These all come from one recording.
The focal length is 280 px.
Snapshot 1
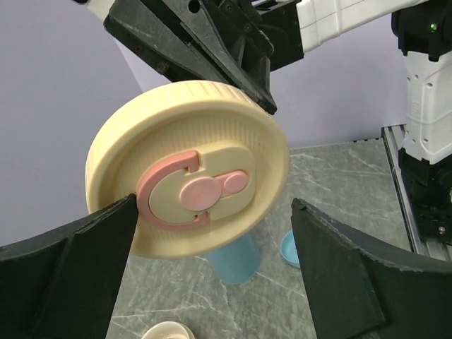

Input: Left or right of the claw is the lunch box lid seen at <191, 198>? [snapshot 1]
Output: left
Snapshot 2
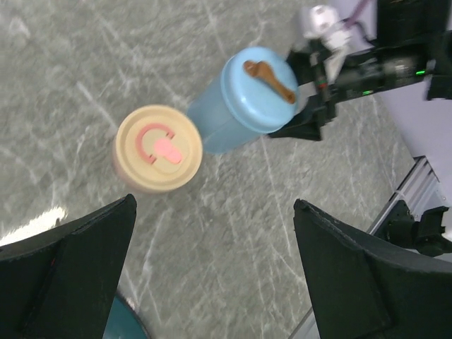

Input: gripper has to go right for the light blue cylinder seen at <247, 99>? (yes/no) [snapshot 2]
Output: Yes
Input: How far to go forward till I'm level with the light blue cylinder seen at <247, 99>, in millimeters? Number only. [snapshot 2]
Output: 188
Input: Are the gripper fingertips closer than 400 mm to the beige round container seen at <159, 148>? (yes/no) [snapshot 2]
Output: Yes
